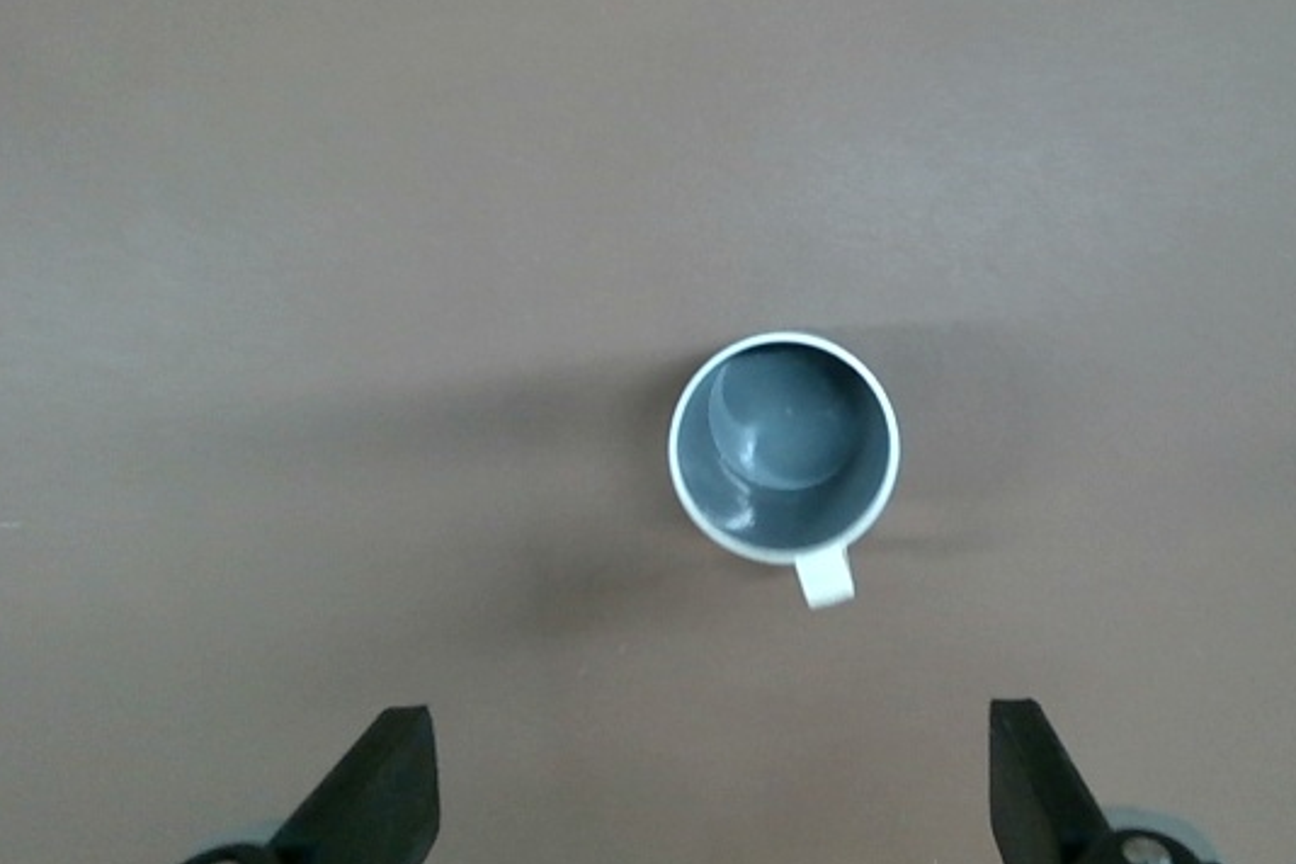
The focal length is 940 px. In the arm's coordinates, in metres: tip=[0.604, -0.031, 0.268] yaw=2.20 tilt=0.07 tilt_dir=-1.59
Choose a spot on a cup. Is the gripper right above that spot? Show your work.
Cup: at (782, 445)
Going straight down, the gripper lands at: (777, 463)
Gap right in the image ≈ 0.001 m
Gap up in the image ≈ 0.009 m
Image right, in the arm's axes = (cos(yaw), sin(yaw)) = (cos(2.20), sin(2.20)) = (-0.589, 0.808)
Image up, in the arm's axes = (-sin(yaw), cos(yaw)) = (-0.808, -0.589)
Move = gap right * image right + gap up * image up = 0.001 * (-0.589, 0.808) + 0.009 * (-0.808, -0.589) = (-0.008, -0.004) m
Goal = tip + move = (0.604, -0.031) + (-0.008, -0.004) = (0.596, -0.035) m
Length of the move = sqrt((-0.008)^2 + (-0.004)^2) = 0.009 m
Lined up (within 0.02 m)? 0.009 < 0.02, so yes
